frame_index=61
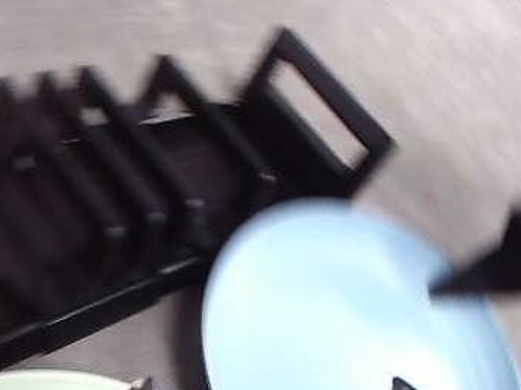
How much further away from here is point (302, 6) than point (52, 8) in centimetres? Approx. 16.0 centimeters.
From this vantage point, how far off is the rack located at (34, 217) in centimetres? Approx. 36.8 centimeters.
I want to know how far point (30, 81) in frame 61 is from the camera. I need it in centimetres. Approx. 47.2 centimeters.
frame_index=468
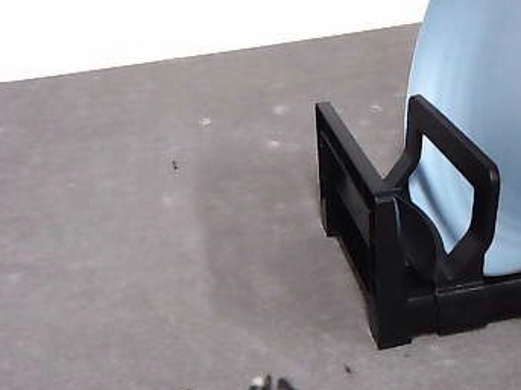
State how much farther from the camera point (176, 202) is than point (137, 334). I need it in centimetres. Approx. 12.4 centimeters.
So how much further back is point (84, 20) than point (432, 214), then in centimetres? Approx. 36.5 centimeters.
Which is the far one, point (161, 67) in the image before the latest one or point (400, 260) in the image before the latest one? Point (400, 260) in the image before the latest one.
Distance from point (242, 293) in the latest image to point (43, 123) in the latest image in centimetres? Approx. 34.1 centimeters.
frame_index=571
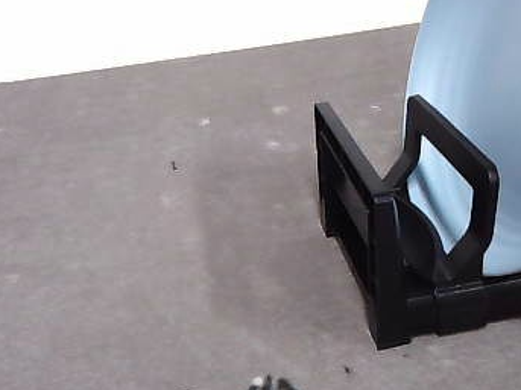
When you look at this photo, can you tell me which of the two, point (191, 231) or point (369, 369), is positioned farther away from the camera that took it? Point (191, 231).
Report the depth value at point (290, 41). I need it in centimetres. Approx. 77.6 centimeters.
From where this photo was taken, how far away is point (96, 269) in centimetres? Approx. 39.9 centimeters.
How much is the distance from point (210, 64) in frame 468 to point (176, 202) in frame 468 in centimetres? Approx. 29.9 centimeters.
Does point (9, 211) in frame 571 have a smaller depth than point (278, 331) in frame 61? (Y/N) N.
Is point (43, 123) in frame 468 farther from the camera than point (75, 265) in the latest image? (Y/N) Y.
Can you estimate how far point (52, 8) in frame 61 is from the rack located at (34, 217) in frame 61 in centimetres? Approx. 22.5 centimeters.
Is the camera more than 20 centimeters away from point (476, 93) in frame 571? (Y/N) Y.
